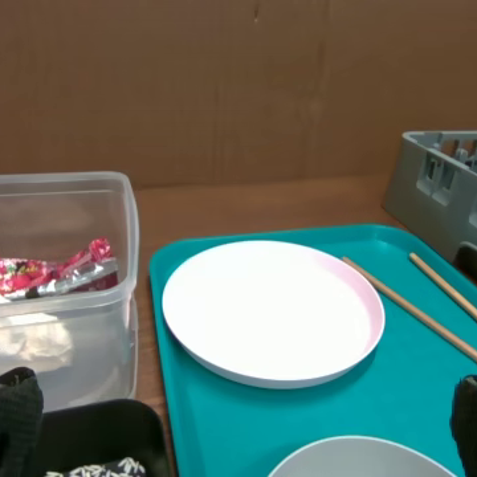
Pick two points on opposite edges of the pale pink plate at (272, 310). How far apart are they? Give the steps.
Real size ≈ 17.9 cm
Edge pixels: (164, 314), (383, 314)
Size in pixels = 383 − 164 = 219 px
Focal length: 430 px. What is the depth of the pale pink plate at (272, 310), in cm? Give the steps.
Distance from the camera = focal length × real size ÷ size in pixels = 430 × 17.9 ÷ 219 = 35.1 cm
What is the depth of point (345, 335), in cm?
35.0
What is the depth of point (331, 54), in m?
0.590
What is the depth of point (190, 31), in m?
0.521
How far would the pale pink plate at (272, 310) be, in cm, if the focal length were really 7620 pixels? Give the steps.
Distance from the camera = focal length × real size ÷ size in pixels = 7620 × 17.9 ÷ 219 = 622.8 cm
